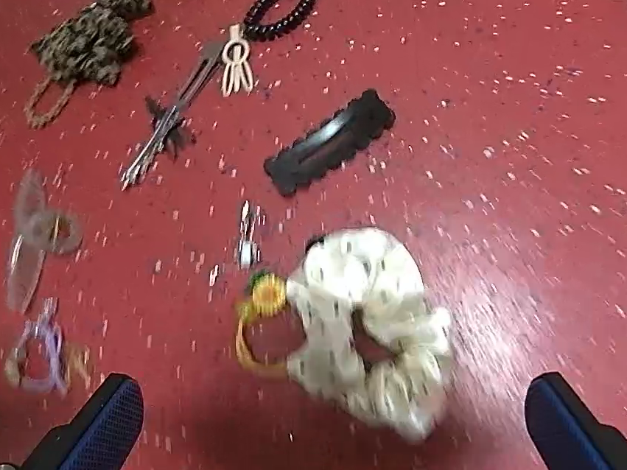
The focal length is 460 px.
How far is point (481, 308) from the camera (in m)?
0.23
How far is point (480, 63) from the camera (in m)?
0.26
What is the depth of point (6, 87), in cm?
34.2
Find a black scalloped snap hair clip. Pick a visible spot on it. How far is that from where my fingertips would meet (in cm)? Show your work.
Where the fingertips would meet: at (336, 376), depth: about 12.9 cm
Black scalloped snap hair clip: at (366, 117), depth: about 24.8 cm
Forward = object depth - fingertip depth = 24.8 - 12.9 = 11.9 cm
Right of the fingertips: about 1.8 cm
Down from the fingertips: about -11.2 cm
Distance = sqrt(forward^2 + right^2 + down^2) = sqrt(11.9^2 + 1.8^2 + (-11.2)^2) = 16.4 cm
